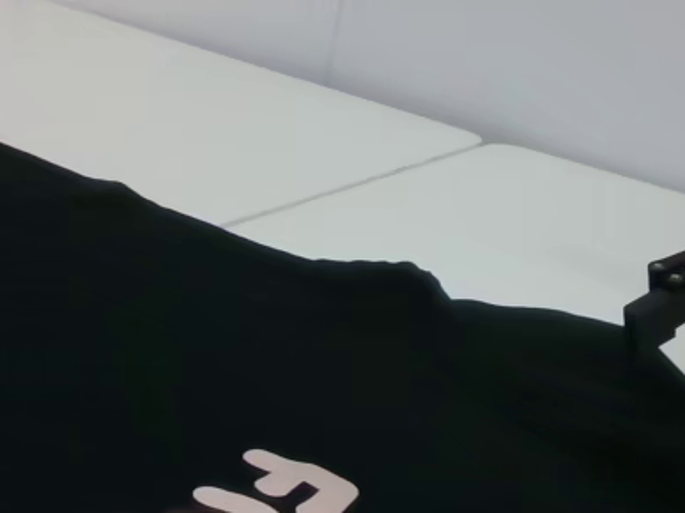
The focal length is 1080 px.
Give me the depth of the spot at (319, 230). 65.3 cm
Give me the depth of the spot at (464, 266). 64.2 cm
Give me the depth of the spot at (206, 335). 48.2 cm
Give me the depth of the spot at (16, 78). 82.7 cm
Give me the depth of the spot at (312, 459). 40.4 cm
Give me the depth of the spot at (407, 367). 48.4 cm
